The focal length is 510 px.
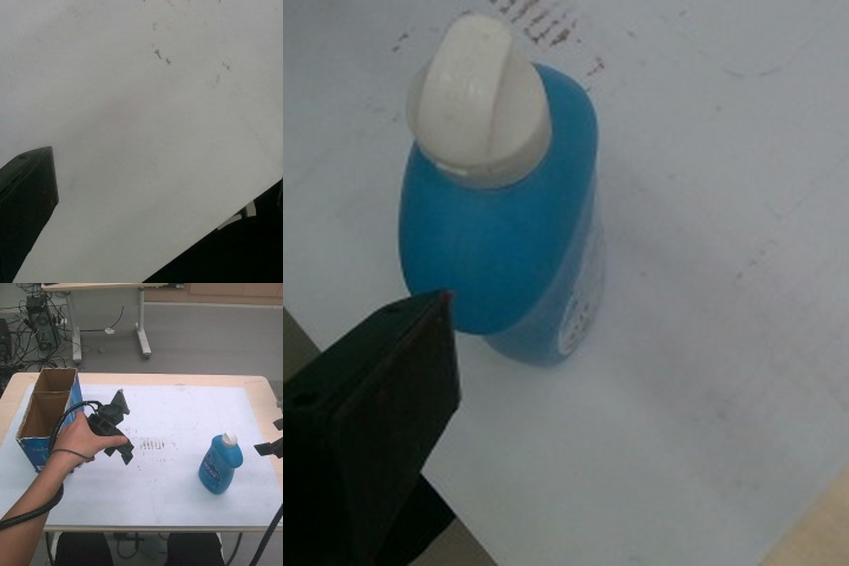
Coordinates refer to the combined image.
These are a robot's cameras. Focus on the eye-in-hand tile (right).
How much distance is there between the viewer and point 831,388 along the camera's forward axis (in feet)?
1.00

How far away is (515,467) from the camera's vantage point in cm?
33.0

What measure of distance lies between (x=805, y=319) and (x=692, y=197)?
0.11m

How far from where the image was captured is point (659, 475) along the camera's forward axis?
1.031ft

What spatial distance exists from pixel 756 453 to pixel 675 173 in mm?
191

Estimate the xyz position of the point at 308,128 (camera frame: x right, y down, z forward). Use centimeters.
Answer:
(-17.7, -10.7, 38.0)

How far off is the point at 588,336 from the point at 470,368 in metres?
0.08

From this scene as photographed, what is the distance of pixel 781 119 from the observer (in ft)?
1.13

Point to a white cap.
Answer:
[480, 86]

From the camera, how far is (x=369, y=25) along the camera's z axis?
15.14 inches

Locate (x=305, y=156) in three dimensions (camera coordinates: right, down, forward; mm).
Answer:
(-177, -87, 377)

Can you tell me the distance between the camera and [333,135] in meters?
0.38

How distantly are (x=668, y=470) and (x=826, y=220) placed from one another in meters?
0.20

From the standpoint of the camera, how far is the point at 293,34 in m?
0.39

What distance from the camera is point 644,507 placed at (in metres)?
0.31
